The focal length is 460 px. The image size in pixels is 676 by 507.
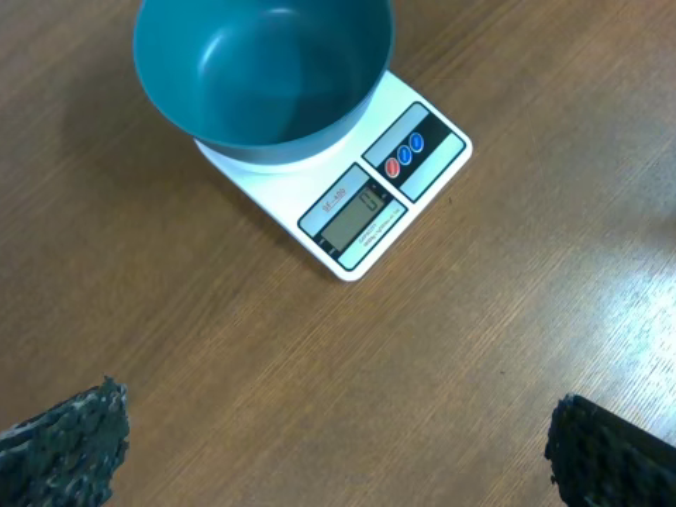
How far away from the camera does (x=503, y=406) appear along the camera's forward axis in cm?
32.7

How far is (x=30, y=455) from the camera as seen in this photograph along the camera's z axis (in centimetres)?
6.8

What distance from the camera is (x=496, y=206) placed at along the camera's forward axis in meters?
0.37

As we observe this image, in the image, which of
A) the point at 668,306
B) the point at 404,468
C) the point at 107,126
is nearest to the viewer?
the point at 404,468

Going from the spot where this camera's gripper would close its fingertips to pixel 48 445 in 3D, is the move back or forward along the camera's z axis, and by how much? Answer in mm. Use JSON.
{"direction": "back", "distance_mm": 24}

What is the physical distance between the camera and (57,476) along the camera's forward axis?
0.245ft

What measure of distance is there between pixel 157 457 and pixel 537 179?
360 millimetres

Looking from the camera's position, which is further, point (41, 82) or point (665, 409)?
point (41, 82)

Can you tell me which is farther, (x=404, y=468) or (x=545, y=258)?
(x=545, y=258)

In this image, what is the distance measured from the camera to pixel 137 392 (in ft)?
1.11

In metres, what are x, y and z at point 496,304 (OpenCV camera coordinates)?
(0.121, 0.039, 0.346)

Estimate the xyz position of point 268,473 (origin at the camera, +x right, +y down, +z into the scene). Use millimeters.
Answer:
(-49, 155, 321)

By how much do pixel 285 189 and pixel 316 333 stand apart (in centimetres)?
11.1

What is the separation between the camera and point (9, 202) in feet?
1.25

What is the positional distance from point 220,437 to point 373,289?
15.5cm

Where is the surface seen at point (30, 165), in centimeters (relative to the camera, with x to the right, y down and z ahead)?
(-26.1, -7.5, 39.0)

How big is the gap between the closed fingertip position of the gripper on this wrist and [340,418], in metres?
0.25

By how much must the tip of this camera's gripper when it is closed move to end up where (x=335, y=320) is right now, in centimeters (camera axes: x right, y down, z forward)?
(-0.2, 1.7, 25.2)

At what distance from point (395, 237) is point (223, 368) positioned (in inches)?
6.36

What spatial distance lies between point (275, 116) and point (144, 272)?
159mm

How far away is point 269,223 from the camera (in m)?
0.37

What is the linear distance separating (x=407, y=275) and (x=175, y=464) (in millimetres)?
217

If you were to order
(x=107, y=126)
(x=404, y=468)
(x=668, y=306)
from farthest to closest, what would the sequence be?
1. (x=107, y=126)
2. (x=668, y=306)
3. (x=404, y=468)

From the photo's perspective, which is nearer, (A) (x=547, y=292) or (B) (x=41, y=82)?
(A) (x=547, y=292)

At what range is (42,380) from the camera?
343mm

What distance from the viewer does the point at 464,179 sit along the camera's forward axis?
0.37m

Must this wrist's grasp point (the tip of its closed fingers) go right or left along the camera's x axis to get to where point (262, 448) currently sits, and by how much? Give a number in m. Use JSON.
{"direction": "left", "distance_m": 0.054}
